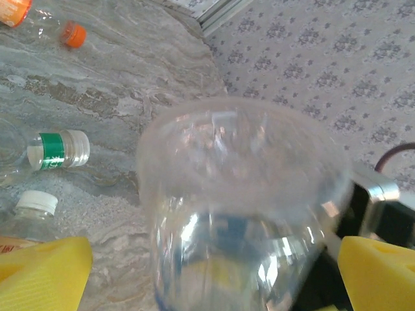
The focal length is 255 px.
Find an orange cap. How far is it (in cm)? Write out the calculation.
Location: (74, 34)
Opposite edges: (68, 47), (79, 24)
Size in the image = √((79 - 68)² + (47 - 24)²) = 25 px
Physical size ≈ 3.3 cm
Depth = focal length × physical size / size in the image = 255 × 3.3 / 25 = 33.7 cm
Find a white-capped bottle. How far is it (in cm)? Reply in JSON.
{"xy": [35, 204], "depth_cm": 22.1}
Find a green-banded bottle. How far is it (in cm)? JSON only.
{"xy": [55, 149], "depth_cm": 24.8}
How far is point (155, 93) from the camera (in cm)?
46.1
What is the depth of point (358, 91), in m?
0.578
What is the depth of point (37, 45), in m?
0.318
